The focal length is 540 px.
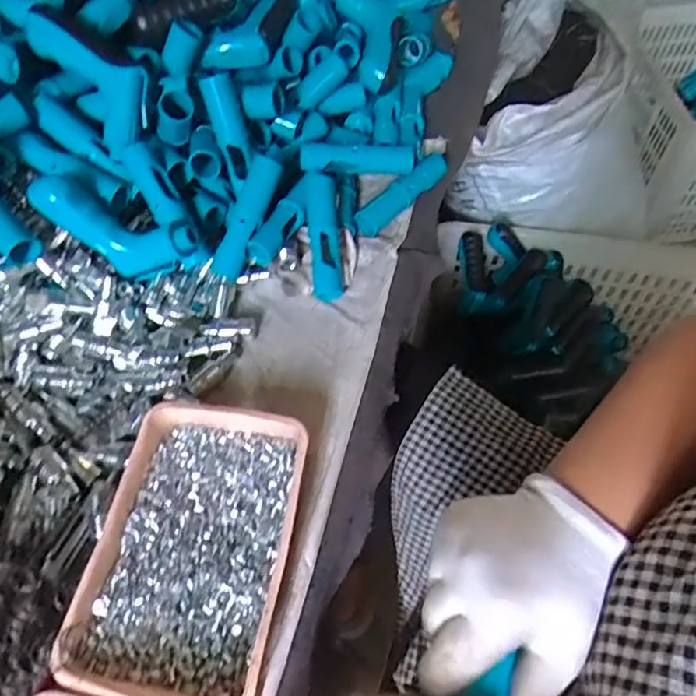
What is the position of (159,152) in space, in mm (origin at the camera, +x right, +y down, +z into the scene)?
(-180, -186, 520)

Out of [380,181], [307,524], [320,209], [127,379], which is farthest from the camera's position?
[380,181]

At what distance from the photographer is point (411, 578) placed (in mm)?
611

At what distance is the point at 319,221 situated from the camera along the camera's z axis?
0.53m

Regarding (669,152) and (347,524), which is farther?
(669,152)

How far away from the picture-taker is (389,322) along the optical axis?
1.725 ft

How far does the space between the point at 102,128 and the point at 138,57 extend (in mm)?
76

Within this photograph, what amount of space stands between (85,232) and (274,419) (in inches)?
9.45

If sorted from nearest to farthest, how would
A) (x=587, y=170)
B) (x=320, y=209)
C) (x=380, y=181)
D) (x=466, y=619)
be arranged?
(x=466, y=619) → (x=320, y=209) → (x=380, y=181) → (x=587, y=170)

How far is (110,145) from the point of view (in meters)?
0.52

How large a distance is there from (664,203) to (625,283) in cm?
34.5

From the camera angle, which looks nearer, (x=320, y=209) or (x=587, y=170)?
(x=320, y=209)

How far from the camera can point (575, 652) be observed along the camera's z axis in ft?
0.90

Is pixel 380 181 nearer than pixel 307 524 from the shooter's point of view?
No

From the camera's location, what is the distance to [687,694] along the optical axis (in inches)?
8.66

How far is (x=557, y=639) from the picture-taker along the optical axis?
274 mm

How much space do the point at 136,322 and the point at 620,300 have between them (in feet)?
2.76

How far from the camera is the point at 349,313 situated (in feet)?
1.74

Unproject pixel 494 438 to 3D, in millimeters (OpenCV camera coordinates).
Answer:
(153, 95, 568)

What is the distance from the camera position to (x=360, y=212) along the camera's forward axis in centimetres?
56.7

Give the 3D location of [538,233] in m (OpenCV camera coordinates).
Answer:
(0.316, -0.191, 0.903)

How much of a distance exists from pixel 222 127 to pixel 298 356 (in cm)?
23.2

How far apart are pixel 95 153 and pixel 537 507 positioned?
0.49 metres
